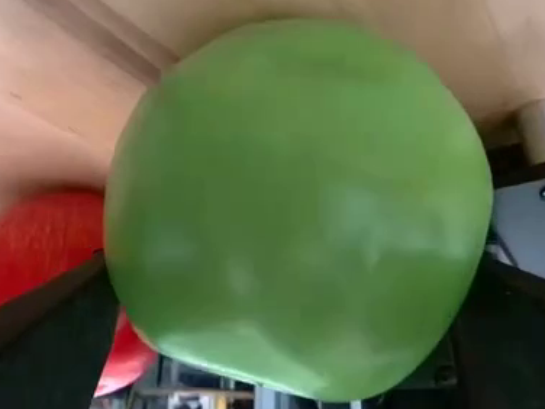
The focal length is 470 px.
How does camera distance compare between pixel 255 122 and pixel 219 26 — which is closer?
pixel 255 122

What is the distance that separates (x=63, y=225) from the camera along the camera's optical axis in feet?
0.524

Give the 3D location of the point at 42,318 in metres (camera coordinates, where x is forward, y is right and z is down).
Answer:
(0.070, -0.035, 0.017)

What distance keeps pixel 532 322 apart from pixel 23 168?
0.153 m

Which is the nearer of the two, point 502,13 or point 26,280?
point 502,13

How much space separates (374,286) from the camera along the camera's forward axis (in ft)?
0.248

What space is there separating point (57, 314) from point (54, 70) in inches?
2.64

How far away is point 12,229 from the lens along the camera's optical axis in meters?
0.157

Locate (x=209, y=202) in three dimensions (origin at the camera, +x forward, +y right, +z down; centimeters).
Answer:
(7.4, -1.0, 0.0)

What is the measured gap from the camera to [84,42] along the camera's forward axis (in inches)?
4.12

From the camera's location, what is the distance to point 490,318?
9.7cm

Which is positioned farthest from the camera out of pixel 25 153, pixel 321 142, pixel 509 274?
pixel 25 153

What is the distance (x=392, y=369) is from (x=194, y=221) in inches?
1.68

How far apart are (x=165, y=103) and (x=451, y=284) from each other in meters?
0.058

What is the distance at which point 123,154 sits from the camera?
0.274 feet

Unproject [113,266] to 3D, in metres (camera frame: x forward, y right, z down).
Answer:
(0.087, -0.030, 0.012)

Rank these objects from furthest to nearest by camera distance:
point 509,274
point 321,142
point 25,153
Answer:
point 25,153
point 509,274
point 321,142

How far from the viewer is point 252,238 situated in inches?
2.89

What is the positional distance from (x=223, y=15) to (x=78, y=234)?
0.320ft

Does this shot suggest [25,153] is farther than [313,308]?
Yes

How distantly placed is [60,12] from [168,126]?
0.144ft

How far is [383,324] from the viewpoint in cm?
7.8

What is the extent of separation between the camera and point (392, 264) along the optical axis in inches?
2.99
